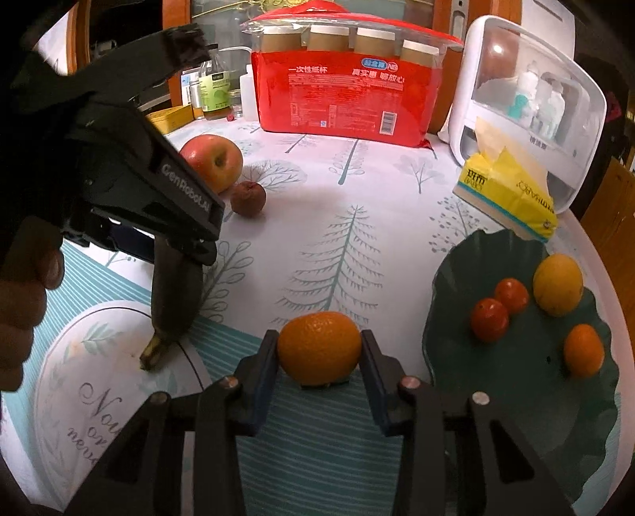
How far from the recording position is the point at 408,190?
0.251 metres

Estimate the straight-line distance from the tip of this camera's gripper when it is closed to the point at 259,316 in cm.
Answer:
4.3

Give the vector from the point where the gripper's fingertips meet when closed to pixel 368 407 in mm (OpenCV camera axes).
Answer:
(26, 35, -16)

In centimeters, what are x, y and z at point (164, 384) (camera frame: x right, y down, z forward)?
(-9.2, 6.7, 11.3)

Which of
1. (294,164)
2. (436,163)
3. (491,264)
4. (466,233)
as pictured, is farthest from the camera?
(436,163)

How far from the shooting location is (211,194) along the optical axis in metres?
0.092

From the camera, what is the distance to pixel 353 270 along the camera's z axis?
0.568ft

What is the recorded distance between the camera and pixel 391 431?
0.201 ft

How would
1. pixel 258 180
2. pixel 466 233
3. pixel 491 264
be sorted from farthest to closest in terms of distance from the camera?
1. pixel 258 180
2. pixel 466 233
3. pixel 491 264

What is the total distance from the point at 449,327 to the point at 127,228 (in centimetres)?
21.8

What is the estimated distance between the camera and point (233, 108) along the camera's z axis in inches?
17.13

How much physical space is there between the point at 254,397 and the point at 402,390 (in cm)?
4.9

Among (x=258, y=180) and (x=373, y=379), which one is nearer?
(x=373, y=379)

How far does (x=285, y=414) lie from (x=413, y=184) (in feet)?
0.879

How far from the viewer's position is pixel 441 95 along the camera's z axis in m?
0.350

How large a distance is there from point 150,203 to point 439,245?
20.9 cm

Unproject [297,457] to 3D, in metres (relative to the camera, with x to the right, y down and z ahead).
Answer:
(-0.010, 0.092, 0.096)

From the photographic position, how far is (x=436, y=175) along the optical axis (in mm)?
284

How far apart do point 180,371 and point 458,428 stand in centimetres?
14.4

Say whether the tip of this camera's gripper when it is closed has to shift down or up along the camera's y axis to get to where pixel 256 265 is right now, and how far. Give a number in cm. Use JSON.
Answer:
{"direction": "up", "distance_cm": 4.2}

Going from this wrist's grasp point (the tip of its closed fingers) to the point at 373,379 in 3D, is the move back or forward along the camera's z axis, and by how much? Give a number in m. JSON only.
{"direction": "back", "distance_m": 0.047}

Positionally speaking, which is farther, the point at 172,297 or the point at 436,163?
the point at 436,163

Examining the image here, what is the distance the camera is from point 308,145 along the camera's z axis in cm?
31.9

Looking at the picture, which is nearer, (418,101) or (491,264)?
(491,264)

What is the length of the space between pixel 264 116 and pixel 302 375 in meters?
0.395

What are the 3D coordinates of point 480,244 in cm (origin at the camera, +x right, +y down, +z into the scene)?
(13.1, -2.3, 16.4)

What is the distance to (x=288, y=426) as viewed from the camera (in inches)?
4.20
